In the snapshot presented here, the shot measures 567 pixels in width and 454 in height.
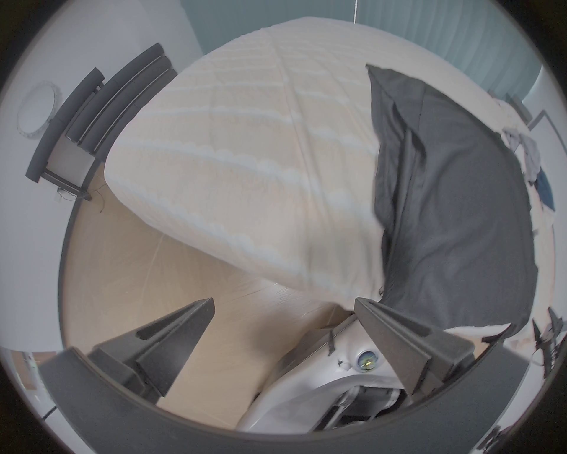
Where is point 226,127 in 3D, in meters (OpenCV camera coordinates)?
(-0.070, -0.126, 0.166)

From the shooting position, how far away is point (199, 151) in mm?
160

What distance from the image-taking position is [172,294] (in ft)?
1.84

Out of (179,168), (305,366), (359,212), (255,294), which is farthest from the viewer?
(255,294)

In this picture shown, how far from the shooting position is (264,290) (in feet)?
1.77

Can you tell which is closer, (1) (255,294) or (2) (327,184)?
(2) (327,184)

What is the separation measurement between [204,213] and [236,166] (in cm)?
5.9

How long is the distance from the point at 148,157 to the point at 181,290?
59.8 cm

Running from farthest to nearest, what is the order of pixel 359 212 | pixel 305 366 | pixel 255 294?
pixel 255 294
pixel 305 366
pixel 359 212

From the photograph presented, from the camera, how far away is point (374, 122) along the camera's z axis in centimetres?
15.1

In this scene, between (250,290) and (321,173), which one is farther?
(250,290)

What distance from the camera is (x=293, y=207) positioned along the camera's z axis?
137 mm

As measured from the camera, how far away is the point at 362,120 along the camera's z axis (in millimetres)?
155

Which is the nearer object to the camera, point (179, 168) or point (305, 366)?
point (179, 168)

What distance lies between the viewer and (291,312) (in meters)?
0.51

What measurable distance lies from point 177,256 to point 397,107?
0.85 m

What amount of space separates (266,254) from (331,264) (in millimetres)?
60

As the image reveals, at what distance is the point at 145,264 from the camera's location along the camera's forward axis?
60.7 centimetres

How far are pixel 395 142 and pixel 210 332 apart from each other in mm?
761

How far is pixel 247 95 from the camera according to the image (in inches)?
7.13

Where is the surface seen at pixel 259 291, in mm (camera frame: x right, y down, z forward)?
(-86, 240, 538)

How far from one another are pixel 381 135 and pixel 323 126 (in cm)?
7.0

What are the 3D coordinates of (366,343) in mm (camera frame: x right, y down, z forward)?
(174, 242, 243)
